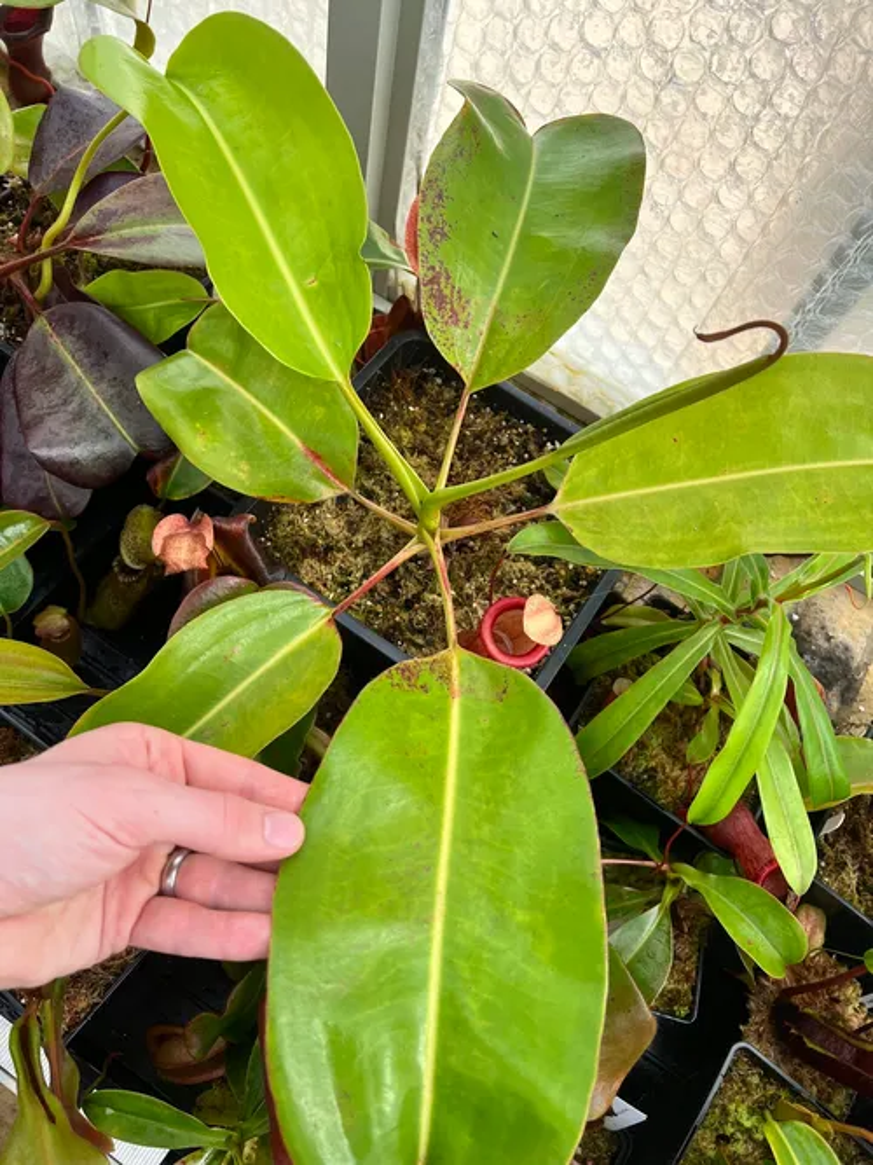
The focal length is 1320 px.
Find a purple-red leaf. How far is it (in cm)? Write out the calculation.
Location: (86, 395)
Edge pixels: (68, 304), (102, 484)
Size in pixels = √((102 − 68)² + (484 − 304)²) = 183 px
True size ≈ 6.4 cm
Distance = focal length × true size / size in pixels = 1320 × 6.4 / 183 = 46.2 cm
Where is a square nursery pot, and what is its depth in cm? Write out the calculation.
Location: (515, 409)
Edge pixels: (397, 336), (564, 710)
Size in pixels = √((564 − 397)² + (710 − 336)²) = 410 px
True size ≈ 17.0 cm
Distance = focal length × true size / size in pixels = 1320 × 17.0 / 410 = 54.7 cm
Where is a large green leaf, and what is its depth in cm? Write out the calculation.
Location: (259, 180)
Edge pixels: (185, 37), (350, 365)
Size in pixels = √((350 − 185)² + (365 − 37)²) = 367 px
True size ≈ 11.9 cm
Distance = focal length × true size / size in pixels = 1320 × 11.9 / 367 = 42.8 cm
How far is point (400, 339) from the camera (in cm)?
54.4
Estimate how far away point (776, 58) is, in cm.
46.9
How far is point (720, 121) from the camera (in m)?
0.497
